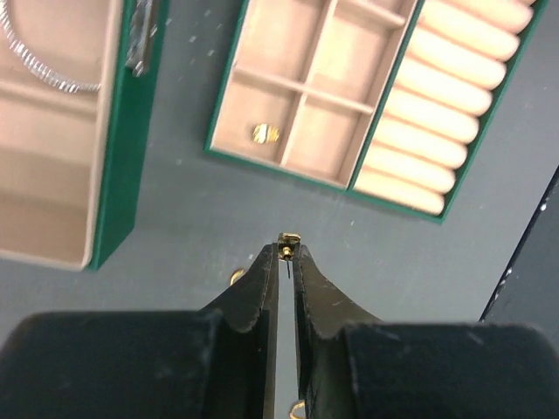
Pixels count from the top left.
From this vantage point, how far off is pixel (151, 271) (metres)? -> around 0.230 metres
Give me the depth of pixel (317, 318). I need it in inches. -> around 2.9 inches
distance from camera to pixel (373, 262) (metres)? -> around 0.246 metres
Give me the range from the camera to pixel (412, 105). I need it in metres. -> around 0.195 metres
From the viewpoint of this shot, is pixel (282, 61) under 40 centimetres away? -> yes
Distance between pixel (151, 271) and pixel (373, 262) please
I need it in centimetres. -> around 15.5 centimetres
